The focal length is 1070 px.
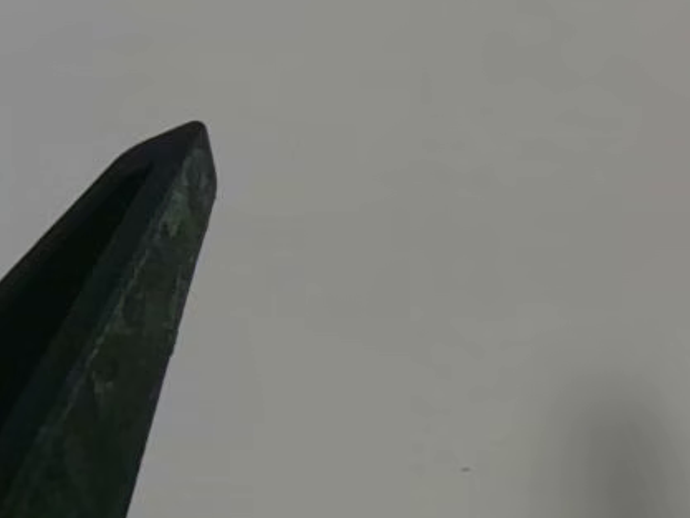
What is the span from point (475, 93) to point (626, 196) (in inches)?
1.98

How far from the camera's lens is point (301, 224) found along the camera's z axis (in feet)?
0.790

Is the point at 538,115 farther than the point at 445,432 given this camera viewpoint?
Yes

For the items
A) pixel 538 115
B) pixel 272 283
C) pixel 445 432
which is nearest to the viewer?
pixel 445 432

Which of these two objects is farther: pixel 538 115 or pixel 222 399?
pixel 538 115

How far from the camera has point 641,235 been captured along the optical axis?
0.223 metres

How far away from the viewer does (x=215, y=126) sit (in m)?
0.265

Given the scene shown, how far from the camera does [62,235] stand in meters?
0.104

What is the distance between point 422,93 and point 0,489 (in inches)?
7.83

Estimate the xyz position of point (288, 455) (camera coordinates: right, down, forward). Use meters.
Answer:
(-0.009, 0.036, 0.203)

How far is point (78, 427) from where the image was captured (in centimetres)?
8.9

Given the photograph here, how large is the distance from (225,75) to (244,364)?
92mm

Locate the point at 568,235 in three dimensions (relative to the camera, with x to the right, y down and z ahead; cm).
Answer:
(4.8, -0.5, 22.6)

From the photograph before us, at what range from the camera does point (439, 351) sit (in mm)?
212

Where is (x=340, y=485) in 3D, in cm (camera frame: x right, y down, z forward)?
(0.0, 4.0, 19.7)

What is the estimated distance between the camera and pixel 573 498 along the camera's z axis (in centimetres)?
18.7

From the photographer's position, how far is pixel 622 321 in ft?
0.686

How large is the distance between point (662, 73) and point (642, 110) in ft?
0.047

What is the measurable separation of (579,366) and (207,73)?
13.0 cm

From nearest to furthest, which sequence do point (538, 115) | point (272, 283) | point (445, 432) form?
point (445, 432) → point (272, 283) → point (538, 115)

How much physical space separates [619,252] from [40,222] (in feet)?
0.425

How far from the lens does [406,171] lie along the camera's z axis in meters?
0.247
